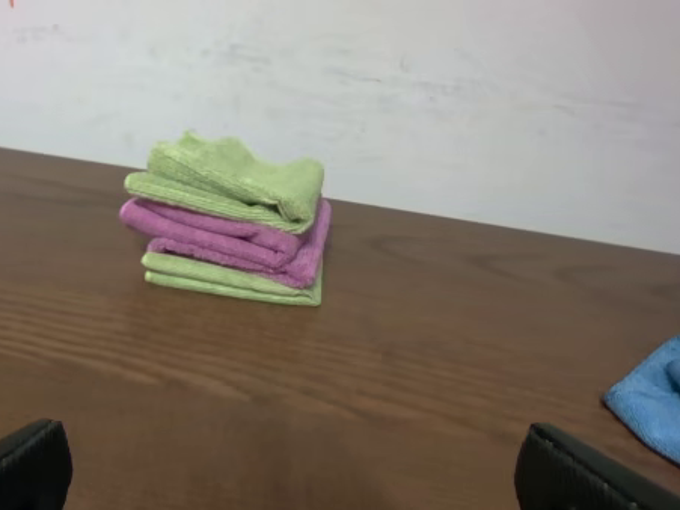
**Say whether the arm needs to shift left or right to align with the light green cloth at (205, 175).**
left

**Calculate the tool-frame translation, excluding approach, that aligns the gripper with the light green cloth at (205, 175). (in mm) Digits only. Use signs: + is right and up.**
[-66, -30]

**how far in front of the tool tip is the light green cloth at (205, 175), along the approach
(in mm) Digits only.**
311

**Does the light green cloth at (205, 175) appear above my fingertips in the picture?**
yes

